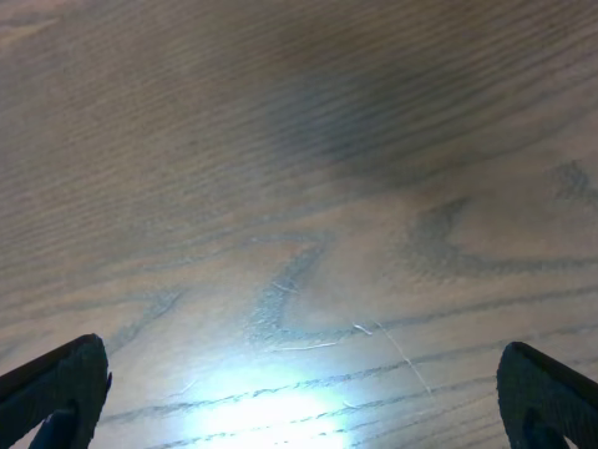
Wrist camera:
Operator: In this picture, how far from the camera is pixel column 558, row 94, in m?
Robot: About 0.203 metres
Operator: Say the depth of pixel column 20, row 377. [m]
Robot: About 0.071 metres
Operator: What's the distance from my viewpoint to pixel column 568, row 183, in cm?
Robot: About 20.2 centimetres
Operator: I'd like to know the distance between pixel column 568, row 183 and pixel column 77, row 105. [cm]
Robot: About 27.6 centimetres
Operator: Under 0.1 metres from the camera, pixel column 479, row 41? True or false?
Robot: False
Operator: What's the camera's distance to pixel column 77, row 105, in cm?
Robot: About 24.0 centimetres
